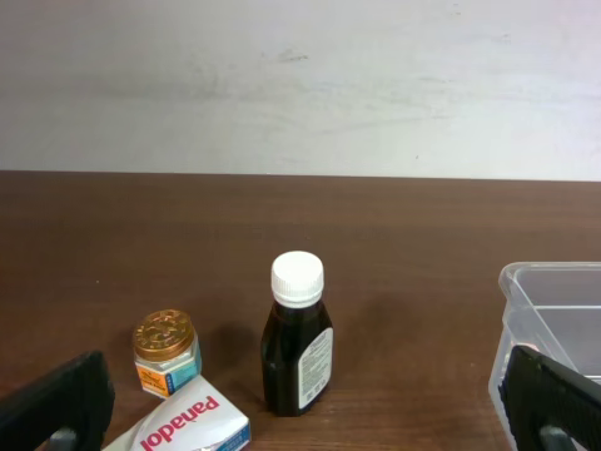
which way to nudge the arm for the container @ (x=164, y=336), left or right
left
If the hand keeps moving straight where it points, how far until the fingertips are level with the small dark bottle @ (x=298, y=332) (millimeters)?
114 millimeters
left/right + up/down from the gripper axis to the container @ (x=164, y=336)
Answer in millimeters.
left: 95 millimeters / down: 107 millimeters
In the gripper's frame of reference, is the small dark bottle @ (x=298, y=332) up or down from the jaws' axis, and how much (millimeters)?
down: 87 millimeters
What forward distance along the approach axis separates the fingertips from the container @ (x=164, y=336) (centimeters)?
13.3 centimeters
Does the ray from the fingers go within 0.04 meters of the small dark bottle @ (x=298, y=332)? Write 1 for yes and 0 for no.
0
